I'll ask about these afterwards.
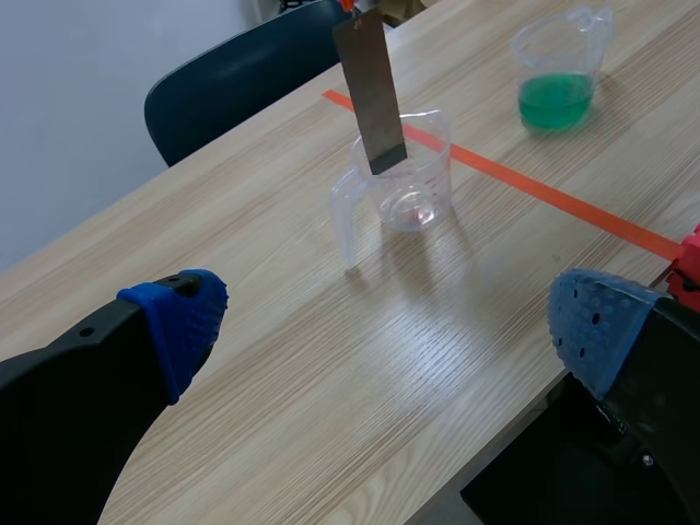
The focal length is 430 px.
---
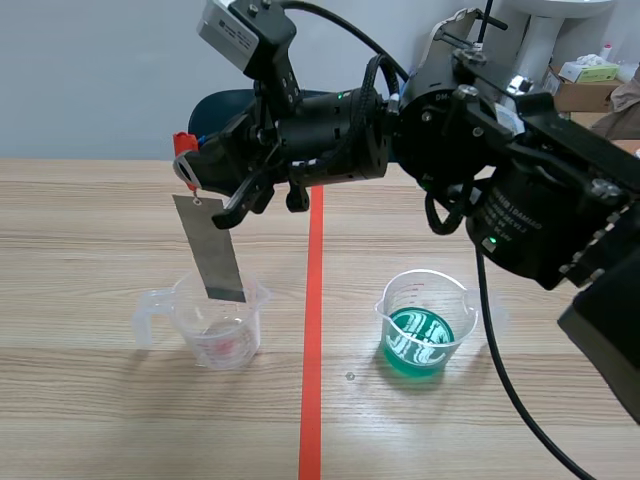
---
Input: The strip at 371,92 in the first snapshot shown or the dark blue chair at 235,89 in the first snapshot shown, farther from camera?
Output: The dark blue chair.
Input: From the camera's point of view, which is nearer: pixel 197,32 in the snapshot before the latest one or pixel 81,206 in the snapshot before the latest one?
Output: Pixel 81,206 in the snapshot before the latest one.
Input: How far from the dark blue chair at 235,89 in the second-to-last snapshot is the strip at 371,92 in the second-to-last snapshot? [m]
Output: About 0.502 meters.
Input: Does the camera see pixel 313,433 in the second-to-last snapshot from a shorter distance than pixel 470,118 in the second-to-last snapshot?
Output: Yes.
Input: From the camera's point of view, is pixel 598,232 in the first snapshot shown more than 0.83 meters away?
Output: No.
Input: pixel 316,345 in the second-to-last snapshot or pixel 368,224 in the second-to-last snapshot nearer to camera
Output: Pixel 316,345 in the second-to-last snapshot.
